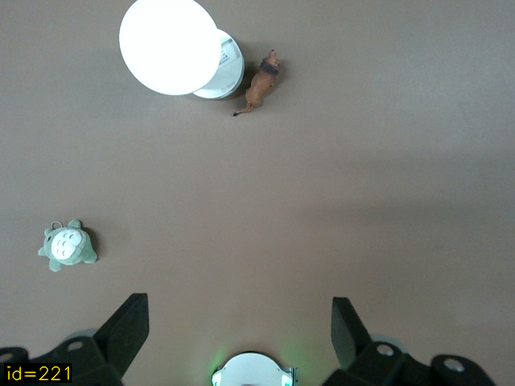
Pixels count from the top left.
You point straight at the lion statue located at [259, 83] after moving 0.9 cm to the right and 22.1 cm up.
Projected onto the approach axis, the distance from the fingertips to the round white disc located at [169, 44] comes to 21.9 cm.
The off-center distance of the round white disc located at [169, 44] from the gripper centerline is 9.6 cm to the left.
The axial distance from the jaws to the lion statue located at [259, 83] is 38.3 cm.
